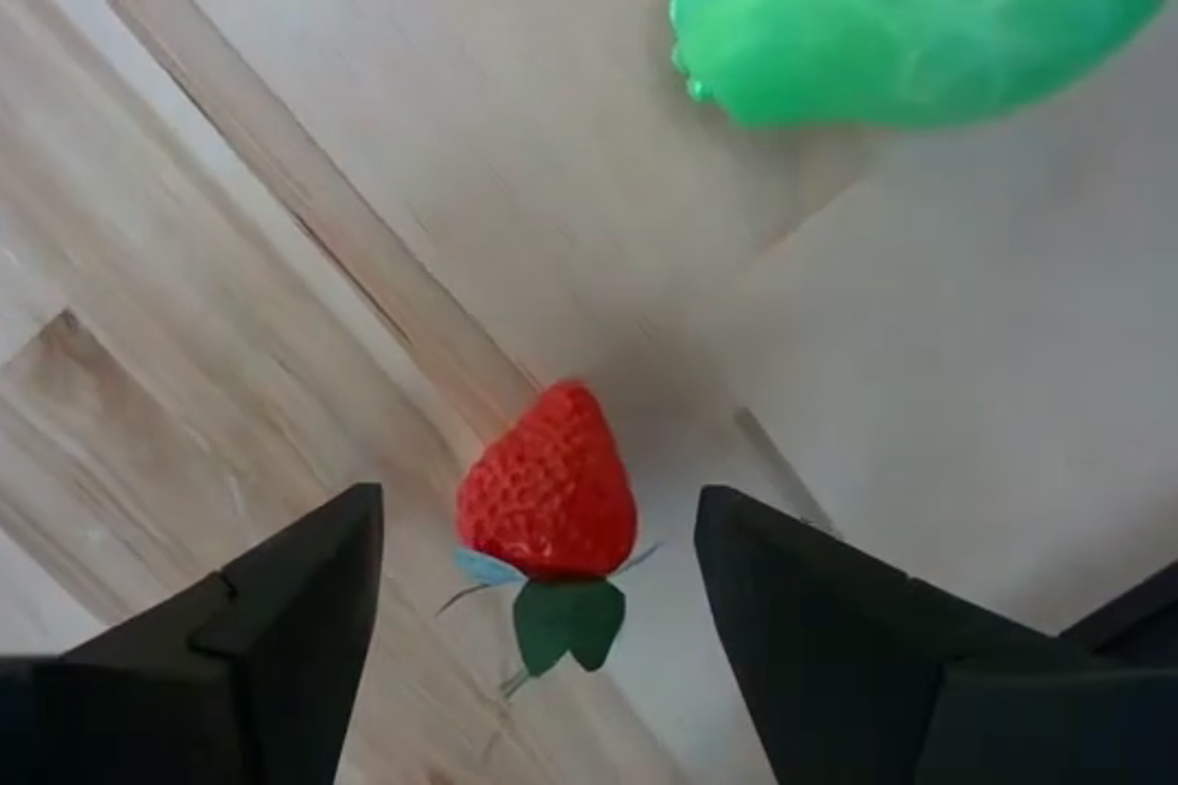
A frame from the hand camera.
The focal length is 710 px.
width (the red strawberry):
2.8 centimeters.
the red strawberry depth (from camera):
11.2 centimeters.
